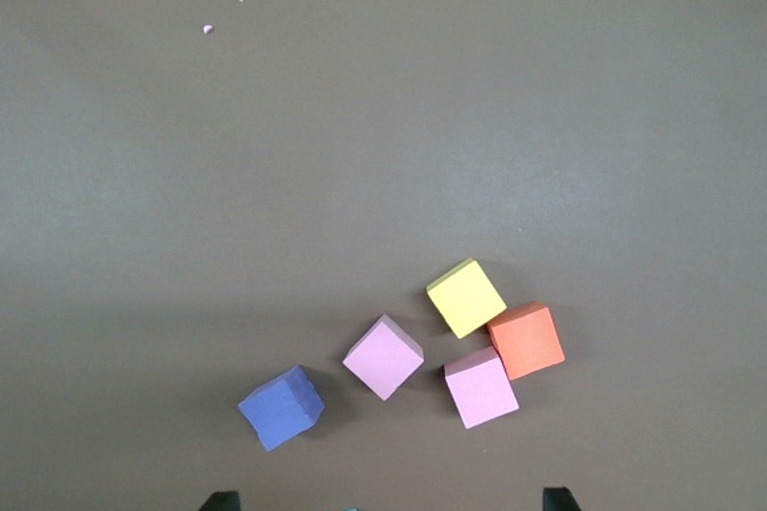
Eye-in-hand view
If the pink block @ <478, 383> rolls and bumps the purple block @ <284, 407>, does the purple block @ <284, 407> get pushed left or right as the camera sees it?
1: left 2: right

1

From the camera's perspective, if the gripper moves sideways to knock the purple block @ <284, 407> aside, is the gripper side farthest from the purple block @ <284, 407> its left or right?
1: left 2: right

2

